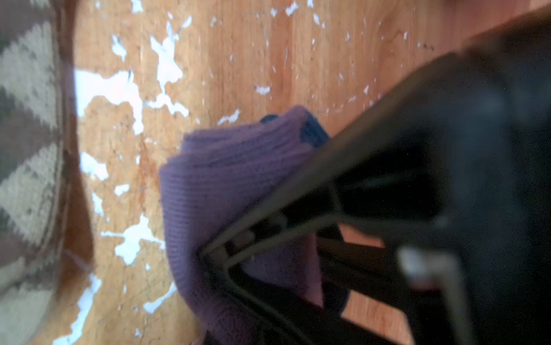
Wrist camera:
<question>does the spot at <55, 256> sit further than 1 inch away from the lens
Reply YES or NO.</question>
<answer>YES.</answer>
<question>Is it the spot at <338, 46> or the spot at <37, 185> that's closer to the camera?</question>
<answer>The spot at <37, 185>.</answer>
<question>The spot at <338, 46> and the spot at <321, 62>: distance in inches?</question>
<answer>0.7 inches.</answer>
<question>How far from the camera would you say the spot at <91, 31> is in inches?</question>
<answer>3.0 inches.</answer>
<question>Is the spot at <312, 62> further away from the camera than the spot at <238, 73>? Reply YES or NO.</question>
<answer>YES.</answer>
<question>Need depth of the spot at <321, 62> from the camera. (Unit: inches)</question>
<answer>5.6 inches.</answer>
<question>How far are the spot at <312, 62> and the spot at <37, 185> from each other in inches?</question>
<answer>5.1 inches.</answer>
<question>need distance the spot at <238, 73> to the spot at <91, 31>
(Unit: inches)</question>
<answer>2.2 inches.</answer>
